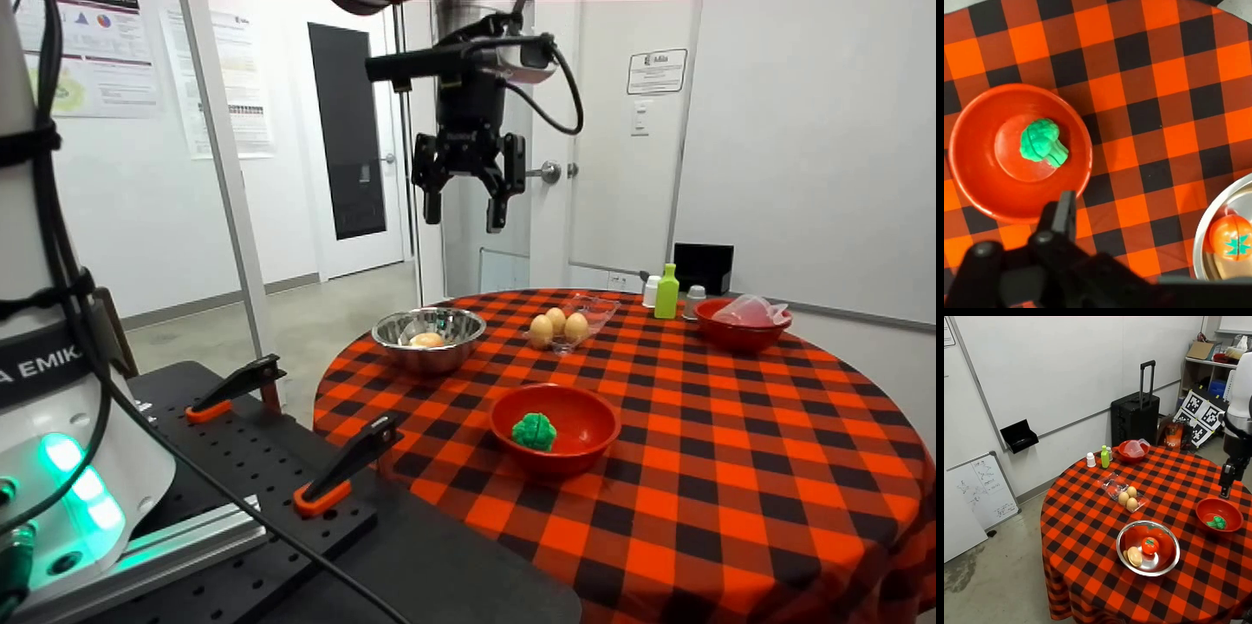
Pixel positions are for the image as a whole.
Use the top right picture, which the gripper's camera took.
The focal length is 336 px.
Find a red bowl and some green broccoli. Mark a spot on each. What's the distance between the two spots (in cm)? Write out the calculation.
Red bowl: at (968, 174), depth: about 41.4 cm
Green broccoli: at (1043, 142), depth: about 39.7 cm
Offset across the image: about 10.2 cm
Depth offset = 41.4 - 39.7 = 1.7 cm
Straight-line distance = sqrt(offset across the image^2 + depth offset^2) = sqrt(10.2^2 + 1.7^2) = 10.3 cm
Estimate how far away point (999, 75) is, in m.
0.430
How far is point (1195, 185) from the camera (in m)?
0.453
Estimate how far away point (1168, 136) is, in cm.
43.9
